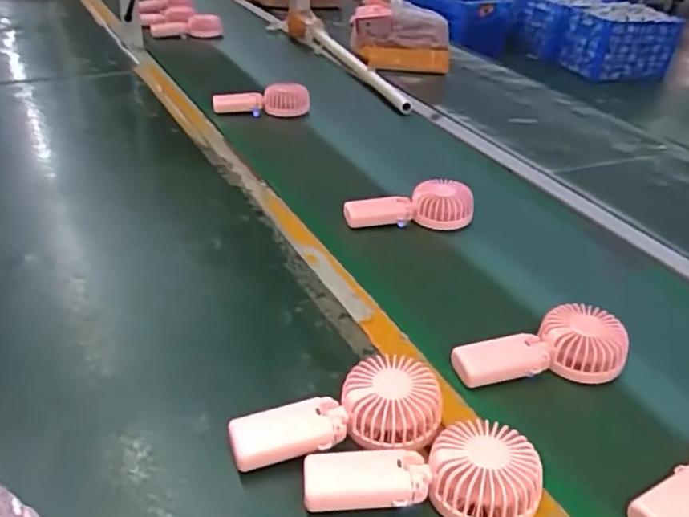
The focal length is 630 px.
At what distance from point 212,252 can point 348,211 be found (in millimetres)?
199

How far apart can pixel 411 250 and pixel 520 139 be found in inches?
18.15

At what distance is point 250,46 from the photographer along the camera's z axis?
5.663 feet

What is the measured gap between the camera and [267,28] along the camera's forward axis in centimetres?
169.1

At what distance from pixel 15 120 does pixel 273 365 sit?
72.0 centimetres

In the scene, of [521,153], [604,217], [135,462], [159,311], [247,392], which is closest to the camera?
[135,462]

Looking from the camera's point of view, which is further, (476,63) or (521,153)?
(476,63)

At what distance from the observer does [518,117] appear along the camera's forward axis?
126.3 cm

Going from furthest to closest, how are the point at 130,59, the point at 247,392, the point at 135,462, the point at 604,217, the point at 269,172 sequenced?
the point at 130,59
the point at 269,172
the point at 604,217
the point at 247,392
the point at 135,462

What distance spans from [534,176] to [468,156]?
0.120m

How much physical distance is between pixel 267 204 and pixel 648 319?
51.0 cm

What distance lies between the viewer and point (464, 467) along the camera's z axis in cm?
47.9

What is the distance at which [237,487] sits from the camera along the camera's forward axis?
50.0 cm

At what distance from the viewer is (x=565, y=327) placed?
0.648m

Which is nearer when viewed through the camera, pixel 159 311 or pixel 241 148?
pixel 159 311

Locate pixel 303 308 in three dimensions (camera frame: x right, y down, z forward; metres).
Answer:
(-0.045, 0.055, 0.685)

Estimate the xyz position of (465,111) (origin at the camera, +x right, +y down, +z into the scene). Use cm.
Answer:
(24.8, -29.9, 127.9)

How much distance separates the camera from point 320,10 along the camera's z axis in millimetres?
1848

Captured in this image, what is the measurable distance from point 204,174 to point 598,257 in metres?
0.575

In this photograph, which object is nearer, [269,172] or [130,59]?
[269,172]

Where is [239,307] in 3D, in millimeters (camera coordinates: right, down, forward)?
(-115, 53, 686)

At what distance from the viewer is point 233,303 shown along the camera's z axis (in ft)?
2.267

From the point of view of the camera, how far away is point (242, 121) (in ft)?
3.786
